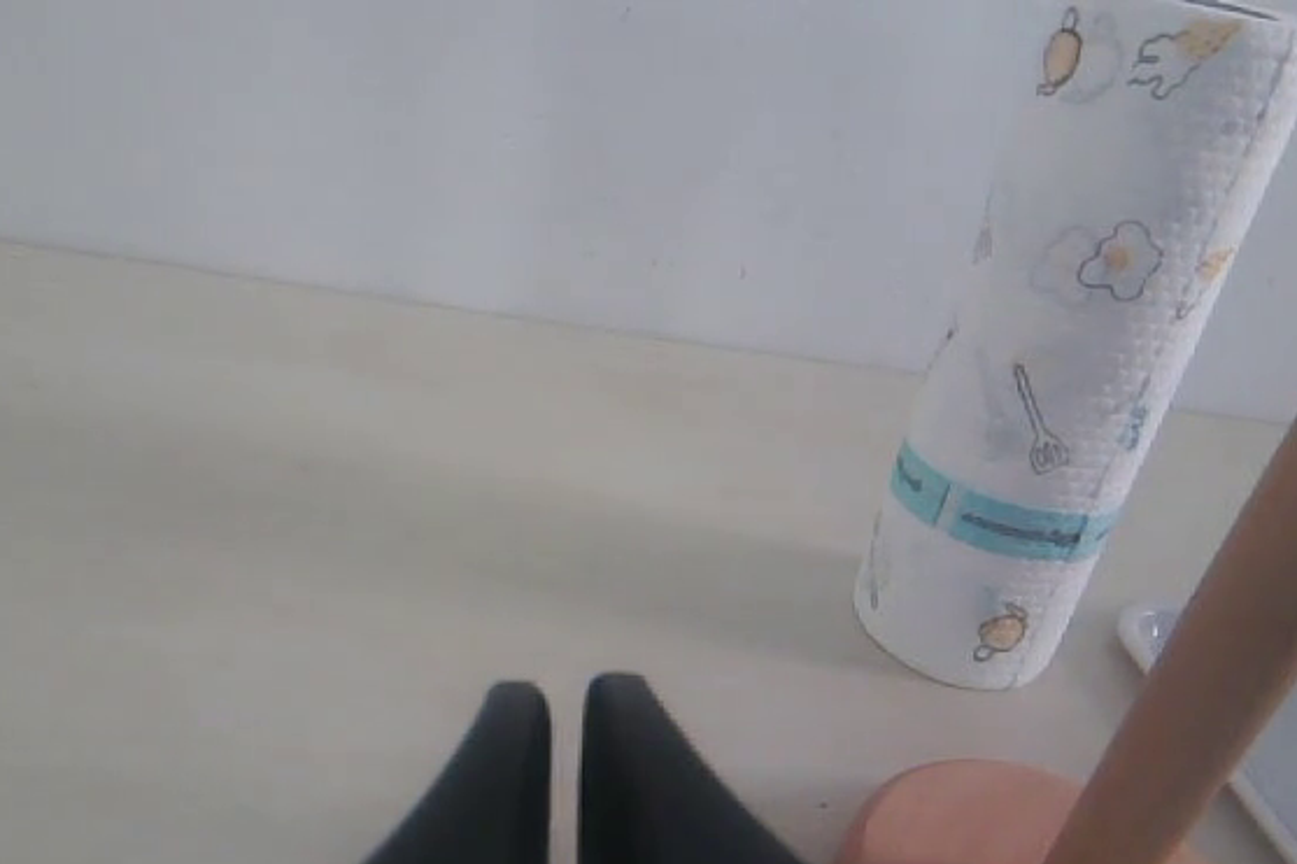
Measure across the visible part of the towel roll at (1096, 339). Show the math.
Real size ≈ 7.7 cm
Opposite edges: (968, 284), (1182, 377)
Size in pixels = √((1182 − 968)² + (377 − 284)²) = 233 px
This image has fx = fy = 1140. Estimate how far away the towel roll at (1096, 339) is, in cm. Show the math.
Depth = focal length × real size ÷ size in pixels = 1140 × 7.7 ÷ 233 = 37.7 cm
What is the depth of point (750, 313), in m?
0.668
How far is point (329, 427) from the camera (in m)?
0.538
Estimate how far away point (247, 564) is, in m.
0.442
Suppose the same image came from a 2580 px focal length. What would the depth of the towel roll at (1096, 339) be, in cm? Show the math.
Depth = focal length × real size ÷ size in pixels = 2580 × 7.7 ÷ 233 = 85.3 cm
